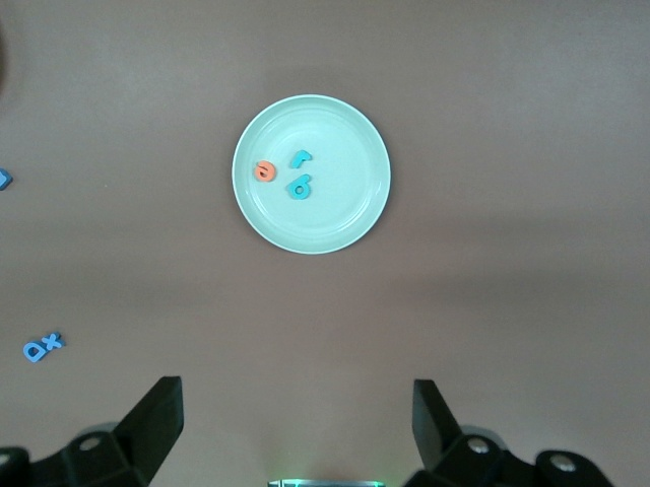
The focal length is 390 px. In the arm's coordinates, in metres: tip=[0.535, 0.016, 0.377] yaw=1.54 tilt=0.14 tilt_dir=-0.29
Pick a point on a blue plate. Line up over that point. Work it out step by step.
Blue plate: pixel (343, 180)
Spot straight below the gripper: (326, 221)
Error right in the image ≈ 0.022 m
Error up in the image ≈ 0.055 m
Image right, in the arm's axes = (cos(yaw), sin(yaw)) = (cos(1.54), sin(1.54)) = (0.031, 1.000)
Image up, in the arm's axes = (-sin(yaw), cos(yaw)) = (-1.000, 0.031)
Move = error right × image right + error up × image up = 0.022 × (0.031, 1.000) + 0.055 × (-1.000, 0.031) = (-0.054, 0.024) m
Target = tip + move = (0.535, 0.016) + (-0.054, 0.024) = (0.481, 0.040) m
Length of the move = √((-0.054)² + 0.024²) = 0.059 m
Already lined up (within 0.02 m)? 0.059 ≥ 0.02, so no
